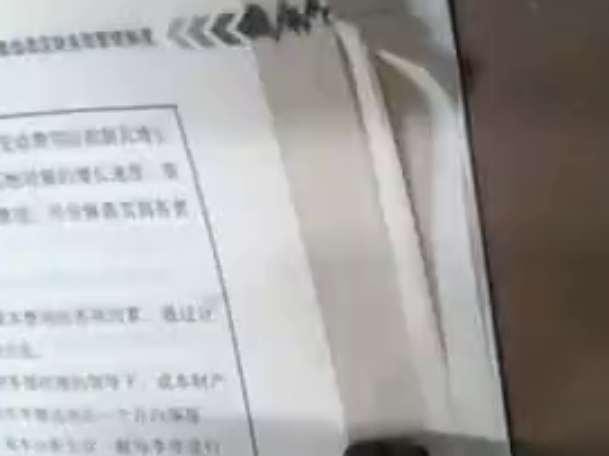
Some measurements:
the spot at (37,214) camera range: 16.5 centimetres
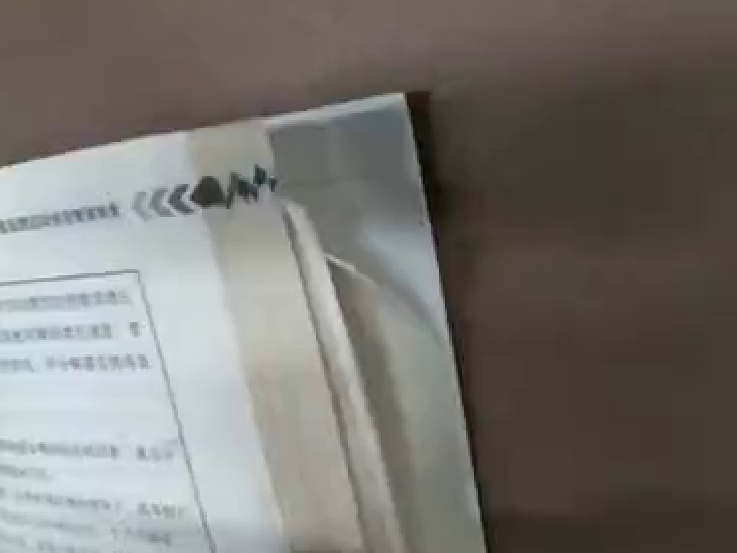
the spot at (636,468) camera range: 14.6 centimetres
